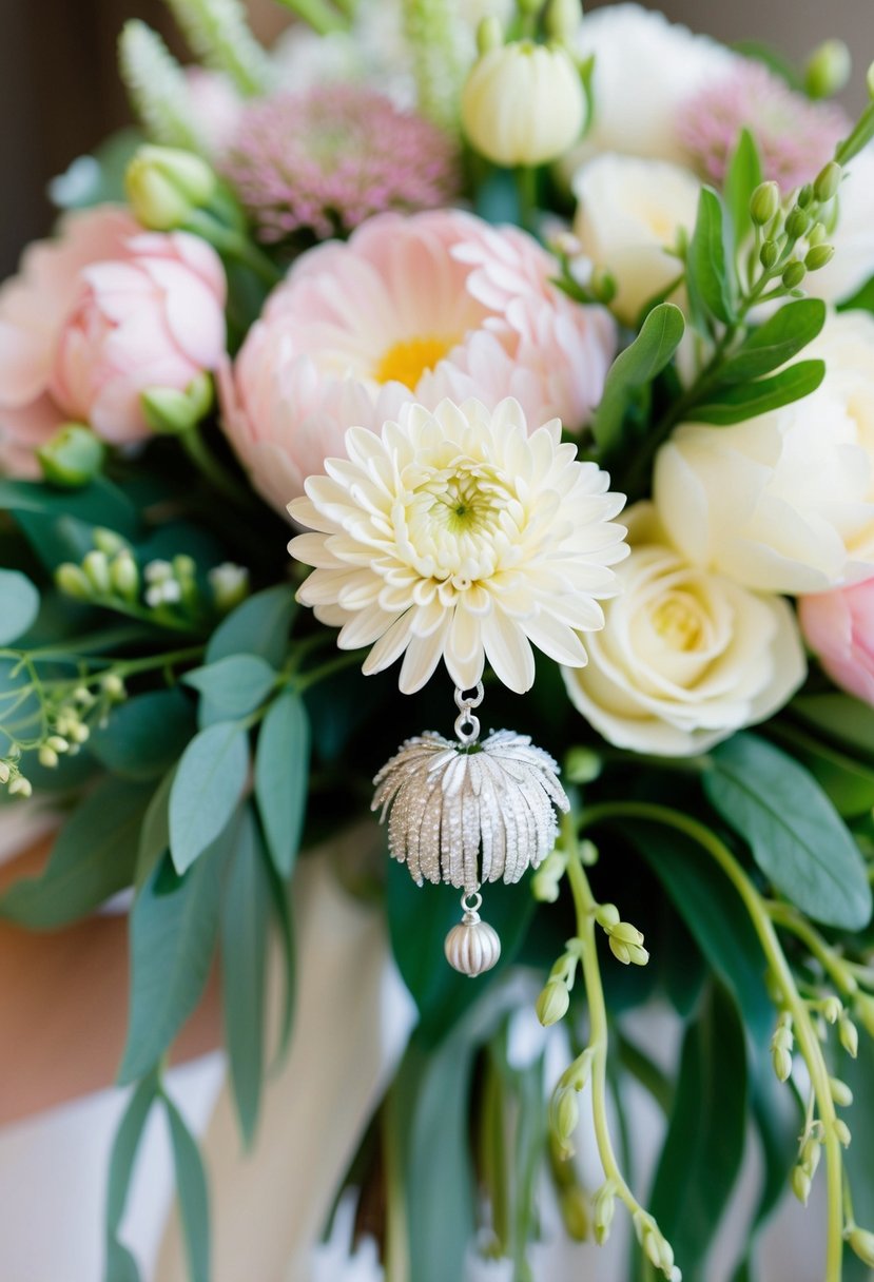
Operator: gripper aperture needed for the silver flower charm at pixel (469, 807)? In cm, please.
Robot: About 3.3 centimetres
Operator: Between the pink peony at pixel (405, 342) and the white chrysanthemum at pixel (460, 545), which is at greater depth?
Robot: The pink peony
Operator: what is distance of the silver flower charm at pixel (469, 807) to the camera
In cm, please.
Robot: About 26.0 centimetres
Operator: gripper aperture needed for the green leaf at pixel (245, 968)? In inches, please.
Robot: About 0.4 inches
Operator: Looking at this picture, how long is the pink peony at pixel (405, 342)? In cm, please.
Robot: About 8.1 centimetres
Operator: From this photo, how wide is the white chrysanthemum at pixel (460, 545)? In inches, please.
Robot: About 2.2 inches
